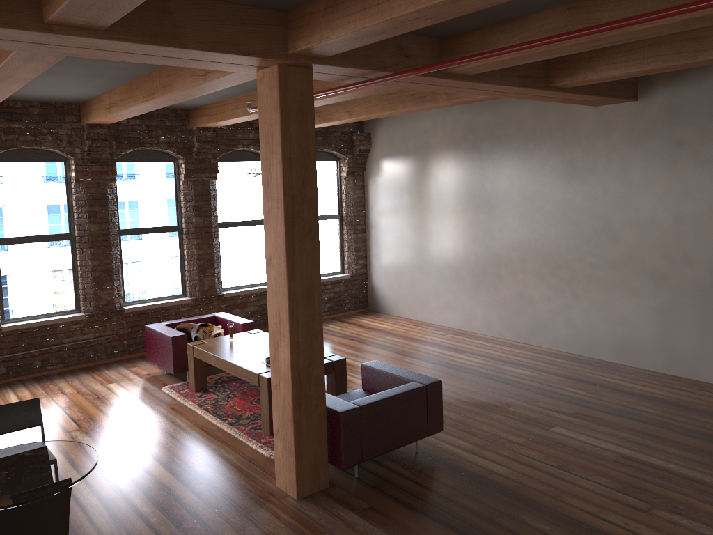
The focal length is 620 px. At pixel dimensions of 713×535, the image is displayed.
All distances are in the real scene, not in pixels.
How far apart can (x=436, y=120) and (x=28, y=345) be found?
6381 millimetres

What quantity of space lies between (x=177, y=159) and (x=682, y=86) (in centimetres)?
649

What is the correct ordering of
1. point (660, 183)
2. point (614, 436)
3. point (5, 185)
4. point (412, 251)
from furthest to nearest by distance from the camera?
point (412, 251) → point (5, 185) → point (660, 183) → point (614, 436)

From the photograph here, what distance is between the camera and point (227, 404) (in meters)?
6.42

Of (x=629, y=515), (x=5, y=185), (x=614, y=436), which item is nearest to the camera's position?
(x=629, y=515)

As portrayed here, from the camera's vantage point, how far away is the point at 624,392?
21.1 ft

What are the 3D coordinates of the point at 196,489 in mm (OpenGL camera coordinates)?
(-1208, -1892, -4664)

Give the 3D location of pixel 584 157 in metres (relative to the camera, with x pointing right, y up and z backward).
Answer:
(2.79, 0.99, -7.55)

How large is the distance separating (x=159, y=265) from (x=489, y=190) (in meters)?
4.81

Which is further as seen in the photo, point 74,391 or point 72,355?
point 72,355

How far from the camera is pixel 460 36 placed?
4.79 meters

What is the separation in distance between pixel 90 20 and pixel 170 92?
2501 mm

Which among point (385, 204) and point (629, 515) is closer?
point (629, 515)

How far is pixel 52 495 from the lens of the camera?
2.89 meters

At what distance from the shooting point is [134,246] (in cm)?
856

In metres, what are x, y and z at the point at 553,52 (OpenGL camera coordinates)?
(1.38, 1.30, -4.31)

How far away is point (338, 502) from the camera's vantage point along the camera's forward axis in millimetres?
4399

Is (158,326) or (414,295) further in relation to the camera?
(414,295)

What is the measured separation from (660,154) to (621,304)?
180 cm

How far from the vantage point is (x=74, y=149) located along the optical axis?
25.7 ft

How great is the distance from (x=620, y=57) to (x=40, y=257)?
700 cm

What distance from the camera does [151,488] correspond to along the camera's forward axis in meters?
4.70

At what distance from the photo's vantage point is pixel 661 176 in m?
6.85
